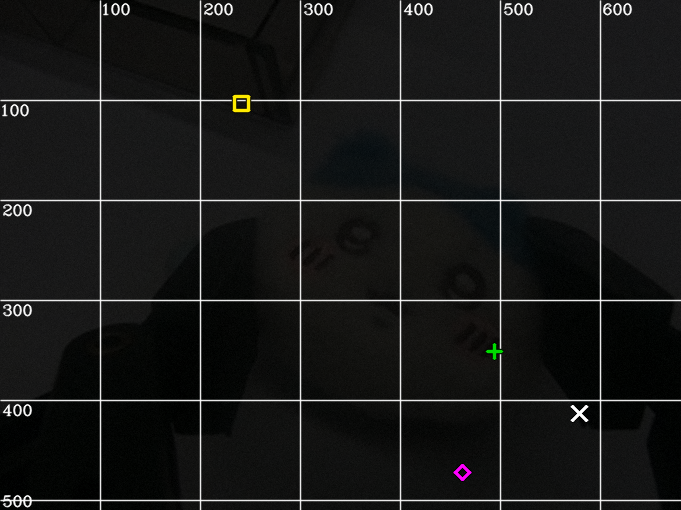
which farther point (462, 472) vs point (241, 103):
Point (241, 103)
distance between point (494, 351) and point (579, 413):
0.020 metres
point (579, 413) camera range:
0.076 metres
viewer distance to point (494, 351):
0.072 metres
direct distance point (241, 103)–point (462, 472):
0.110 metres
